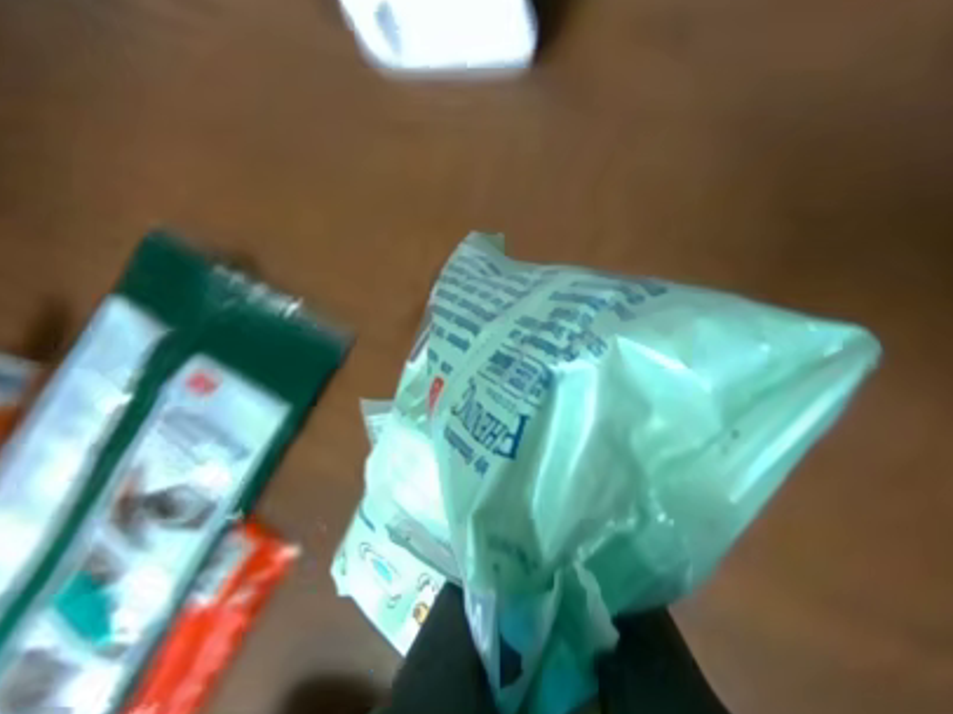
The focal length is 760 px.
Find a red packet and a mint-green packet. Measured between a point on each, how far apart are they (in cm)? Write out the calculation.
Red packet: at (252, 555), depth: about 33.9 cm
Mint-green packet: at (618, 400), depth: about 8.9 cm
Difference across the image: about 16.3 cm
Depth difference = 33.9 - 8.9 = 25.0 cm
Total distance = sqrt(difference across the image^2 + depth difference^2) = sqrt(16.3^2 + 25.0^2) = 29.8 cm
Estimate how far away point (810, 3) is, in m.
0.34
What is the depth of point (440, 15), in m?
0.34
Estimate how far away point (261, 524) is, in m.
0.35
